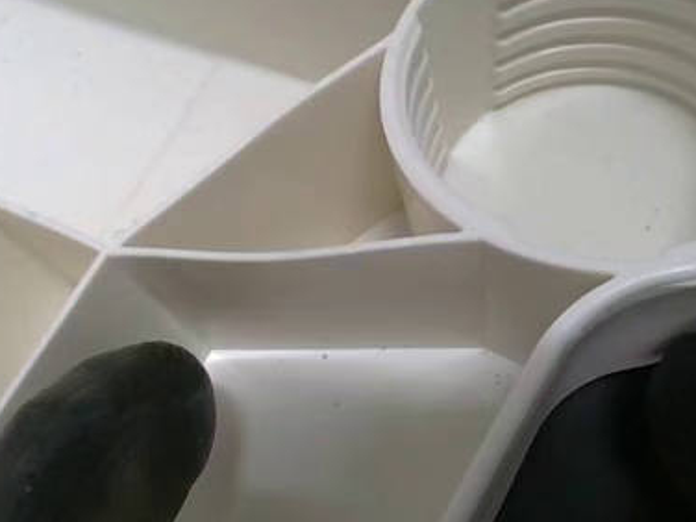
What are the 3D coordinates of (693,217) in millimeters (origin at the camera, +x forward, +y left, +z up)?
(109, -50, 6)

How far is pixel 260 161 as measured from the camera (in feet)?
0.371

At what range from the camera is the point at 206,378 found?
0.096 meters

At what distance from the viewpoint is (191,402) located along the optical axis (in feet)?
0.298

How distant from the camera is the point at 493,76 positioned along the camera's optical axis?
0.118 m

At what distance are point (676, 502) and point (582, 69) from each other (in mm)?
67

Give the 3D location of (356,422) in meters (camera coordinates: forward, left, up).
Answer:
(0.108, -0.001, -0.024)

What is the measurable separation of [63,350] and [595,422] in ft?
0.240

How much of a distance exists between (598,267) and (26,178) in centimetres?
10.7

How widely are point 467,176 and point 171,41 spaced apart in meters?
0.069

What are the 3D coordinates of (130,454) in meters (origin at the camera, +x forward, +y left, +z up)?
(0.075, 0.022, -0.020)

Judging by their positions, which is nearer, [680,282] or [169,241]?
[680,282]

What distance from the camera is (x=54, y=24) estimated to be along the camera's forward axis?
16.0 centimetres

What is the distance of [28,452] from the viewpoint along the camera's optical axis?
0.065 metres

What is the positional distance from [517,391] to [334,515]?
0.125 feet

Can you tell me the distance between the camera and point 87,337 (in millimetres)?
103

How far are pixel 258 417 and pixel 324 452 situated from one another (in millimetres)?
11

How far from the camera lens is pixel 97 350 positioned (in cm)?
10.4

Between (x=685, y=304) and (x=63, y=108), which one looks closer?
(x=685, y=304)

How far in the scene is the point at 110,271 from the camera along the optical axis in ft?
0.341
